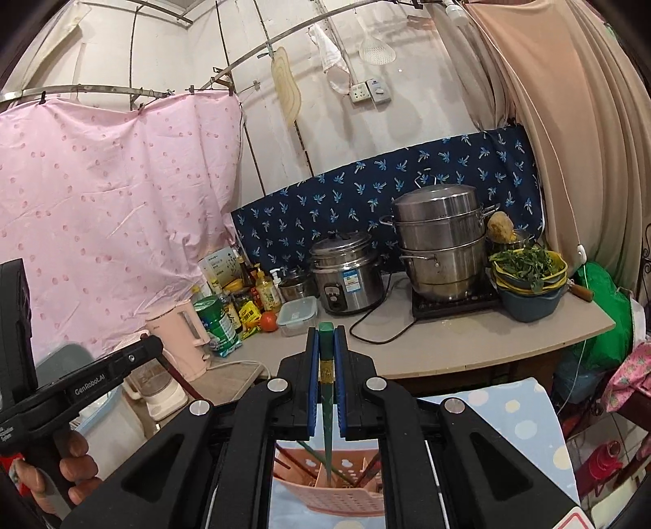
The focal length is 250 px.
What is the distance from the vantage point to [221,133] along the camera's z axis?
41.30 inches

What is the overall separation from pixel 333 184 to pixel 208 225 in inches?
24.04

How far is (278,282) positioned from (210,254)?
0.372m

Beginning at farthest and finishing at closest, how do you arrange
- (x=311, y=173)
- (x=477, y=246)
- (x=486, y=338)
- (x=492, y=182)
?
(x=311, y=173) → (x=492, y=182) → (x=477, y=246) → (x=486, y=338)

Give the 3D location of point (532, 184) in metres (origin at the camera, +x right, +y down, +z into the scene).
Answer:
(0.789, -0.340, 0.683)

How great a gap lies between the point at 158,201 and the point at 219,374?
0.734m

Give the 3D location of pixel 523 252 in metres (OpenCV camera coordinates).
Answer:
(0.503, -0.053, 0.502)

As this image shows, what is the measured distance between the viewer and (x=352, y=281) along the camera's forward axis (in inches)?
33.47

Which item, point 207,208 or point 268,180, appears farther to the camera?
point 268,180

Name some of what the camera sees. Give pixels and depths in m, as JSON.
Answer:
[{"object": "green chopstick", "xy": [326, 390], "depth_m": 0.116}, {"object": "light blue dotted cloth", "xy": [512, 410], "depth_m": 0.345}]

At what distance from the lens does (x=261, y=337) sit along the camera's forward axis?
93.5 cm

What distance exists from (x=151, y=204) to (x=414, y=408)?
1088 millimetres

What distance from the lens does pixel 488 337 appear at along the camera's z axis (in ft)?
1.788

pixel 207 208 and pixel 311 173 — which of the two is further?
pixel 311 173

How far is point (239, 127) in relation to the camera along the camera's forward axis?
113.0 centimetres

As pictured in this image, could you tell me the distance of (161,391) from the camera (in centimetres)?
55.3

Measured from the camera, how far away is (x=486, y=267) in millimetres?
679

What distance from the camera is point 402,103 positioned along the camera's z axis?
91.0cm
